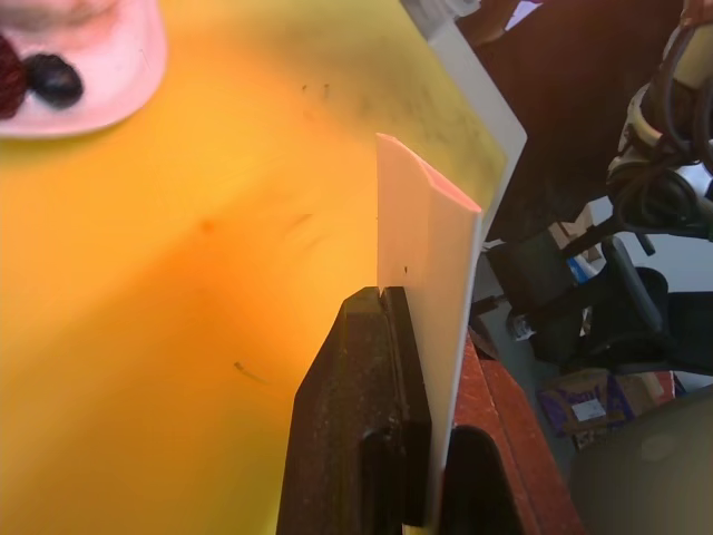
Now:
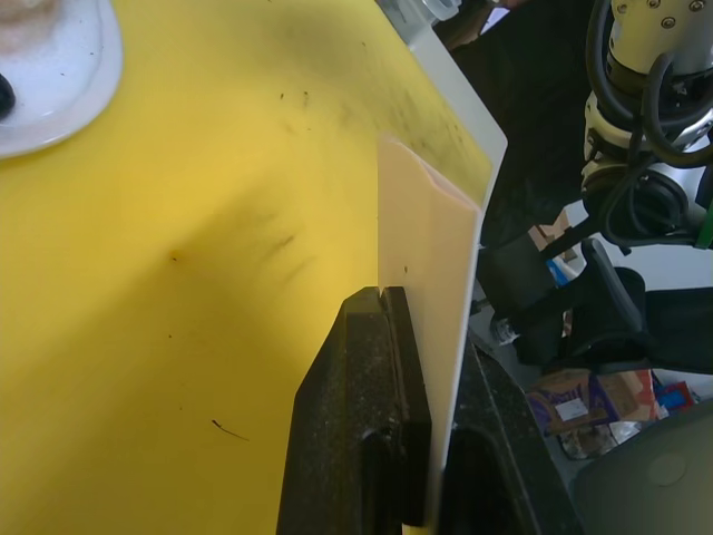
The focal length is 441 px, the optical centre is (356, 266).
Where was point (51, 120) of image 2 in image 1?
[109, 106]
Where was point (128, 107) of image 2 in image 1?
[169, 96]
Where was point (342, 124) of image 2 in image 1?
[360, 115]
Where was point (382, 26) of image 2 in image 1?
[403, 22]
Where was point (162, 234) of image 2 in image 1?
[197, 206]
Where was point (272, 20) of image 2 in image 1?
[297, 17]
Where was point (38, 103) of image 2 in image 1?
[99, 91]
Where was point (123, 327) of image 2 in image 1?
[164, 280]
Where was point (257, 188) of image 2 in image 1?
[280, 171]
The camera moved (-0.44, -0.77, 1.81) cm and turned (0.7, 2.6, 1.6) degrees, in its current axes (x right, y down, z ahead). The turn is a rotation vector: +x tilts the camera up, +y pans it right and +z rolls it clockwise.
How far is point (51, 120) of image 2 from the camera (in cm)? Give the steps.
In image 1: (109, 106)
Lens distortion: small
Without the rotation = (109, 106) rotated by (-0.7, -2.6, -1.6) degrees = (79, 115)
Parallax in x = 79 - 51 = 28 px
Pixels from centre = 79 - 356 = -277 px
Depth = (focal length · move right - pixels from centre · move ahead) / parallax = (441 · (-0.44) - (-277) · 1.81) / 28 = (-194.04 - (-501.37)) / 28 = 307.33 / 28 = 11.0 cm
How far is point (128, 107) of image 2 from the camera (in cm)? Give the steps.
In image 1: (169, 96)
Lens distortion: small
Without the rotation = (169, 96) rotated by (-0.7, -2.6, -1.6) degrees = (141, 104)
Parallax in x = 141 - 128 = 13 px
Pixels from centre = 141 - 356 = -215 px
Depth = (focal length · move right - pixels from centre · move ahead) / parallax = (441 · (-0.44) - (-215) · 1.81) / 13 = (-194.04 - (-389.15)) / 13 = 195.11 / 13 = 15.0 cm
